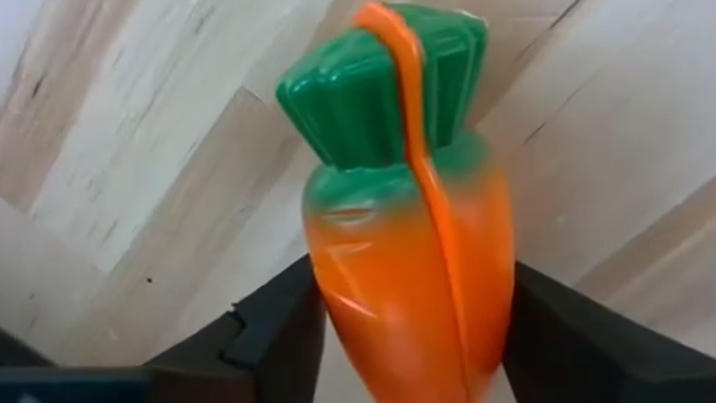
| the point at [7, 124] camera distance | 11.7 centimetres. |
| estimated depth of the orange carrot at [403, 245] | 7.7 centimetres. |
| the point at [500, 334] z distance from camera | 8.6 centimetres. |
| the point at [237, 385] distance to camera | 5.3 centimetres. |
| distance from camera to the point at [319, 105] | 7.4 centimetres. |
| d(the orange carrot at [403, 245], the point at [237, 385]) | 3.5 centimetres. |
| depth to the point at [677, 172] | 9.9 centimetres. |
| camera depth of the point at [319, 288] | 9.2 centimetres. |
